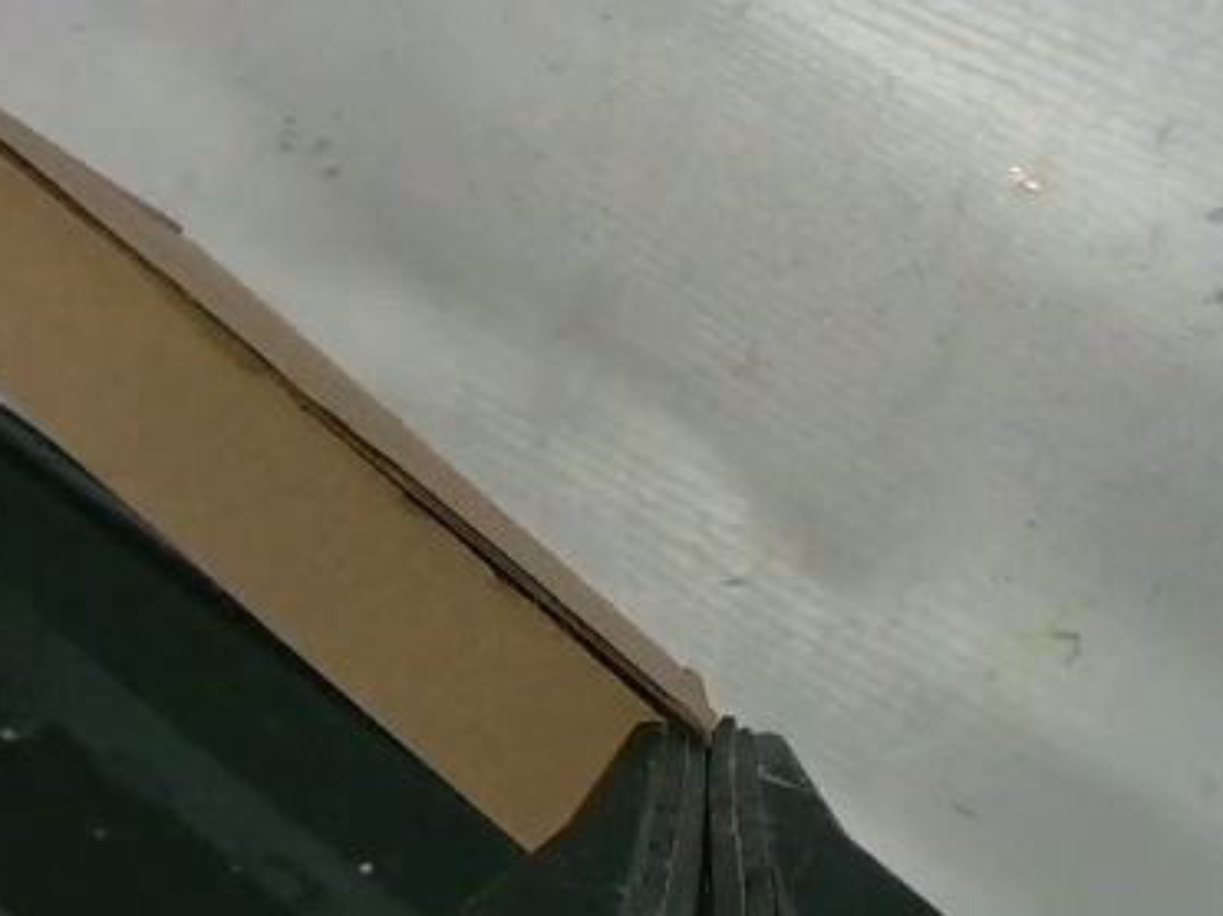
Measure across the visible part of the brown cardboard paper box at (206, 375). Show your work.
Physical size: about 2.9 cm
Opposite edges: (110, 487), (265, 308)
Size in pixels = sqrt((265 - 110)^2 + (487 - 308)^2) = 237 px
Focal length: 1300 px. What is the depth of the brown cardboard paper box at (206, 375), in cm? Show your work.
Depth = focal length * physical size / size in pixels = 1300 * 2.9 / 237 = 15.9 cm
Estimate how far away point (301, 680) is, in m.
0.372
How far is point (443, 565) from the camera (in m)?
0.157
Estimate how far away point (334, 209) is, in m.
0.352
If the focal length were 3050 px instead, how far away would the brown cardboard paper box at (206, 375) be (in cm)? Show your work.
Depth = focal length * physical size / size in pixels = 3050 * 2.9 / 237 = 37.3 cm
